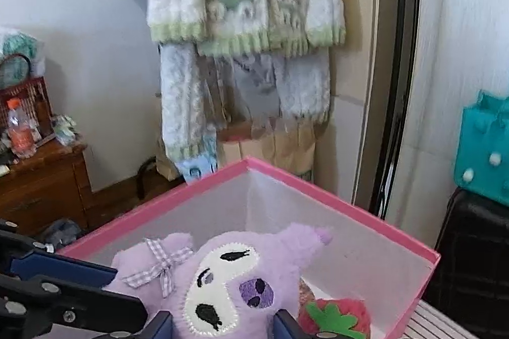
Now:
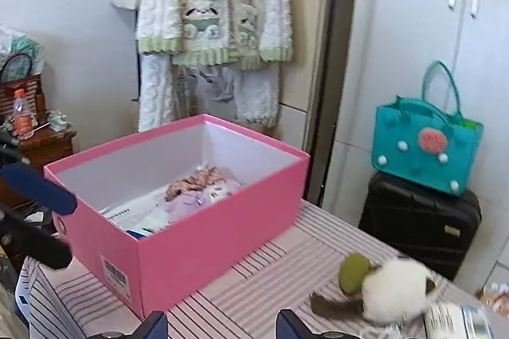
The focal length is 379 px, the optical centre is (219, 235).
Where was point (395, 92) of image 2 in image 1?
[477, 86]
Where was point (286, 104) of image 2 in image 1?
[340, 95]
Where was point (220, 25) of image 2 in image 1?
[255, 2]
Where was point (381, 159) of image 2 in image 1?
[467, 174]
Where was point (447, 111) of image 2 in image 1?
out of view
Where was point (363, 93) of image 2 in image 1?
[437, 85]
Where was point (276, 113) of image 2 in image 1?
[327, 107]
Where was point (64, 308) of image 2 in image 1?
out of view
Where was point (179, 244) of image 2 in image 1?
out of view
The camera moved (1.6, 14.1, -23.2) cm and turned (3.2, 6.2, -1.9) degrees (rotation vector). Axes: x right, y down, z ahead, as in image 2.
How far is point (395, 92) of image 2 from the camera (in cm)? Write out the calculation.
Match in image 1: (477, 86)
Lens distortion: too large to triangulate
Estimated depth ≈ 105.7 cm
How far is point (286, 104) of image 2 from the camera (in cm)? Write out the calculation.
Match in image 1: (340, 95)
Lens distortion: too large to triangulate
Estimated depth ≈ 146.0 cm
